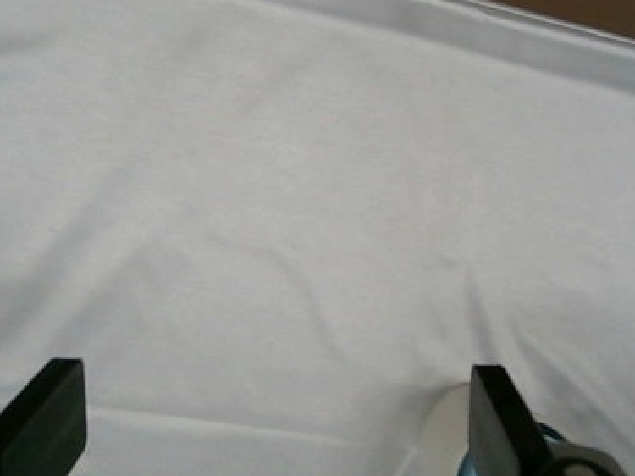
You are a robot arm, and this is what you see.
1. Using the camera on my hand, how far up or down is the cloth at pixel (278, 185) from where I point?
Looks like 0.5 centimeters up.
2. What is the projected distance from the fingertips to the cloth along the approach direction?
Around 32.7 centimeters forward.
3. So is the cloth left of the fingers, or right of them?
Left, I think.
